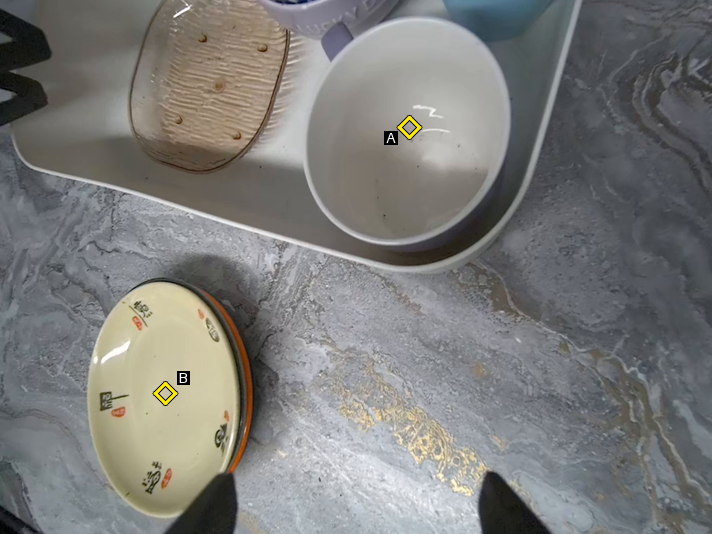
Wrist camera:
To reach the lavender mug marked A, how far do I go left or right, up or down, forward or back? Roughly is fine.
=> Should be 3 centimetres right, 7 centimetres up and 17 centimetres forward.
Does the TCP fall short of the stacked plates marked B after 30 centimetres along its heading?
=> Nope.
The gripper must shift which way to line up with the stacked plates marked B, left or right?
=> The answer is left.
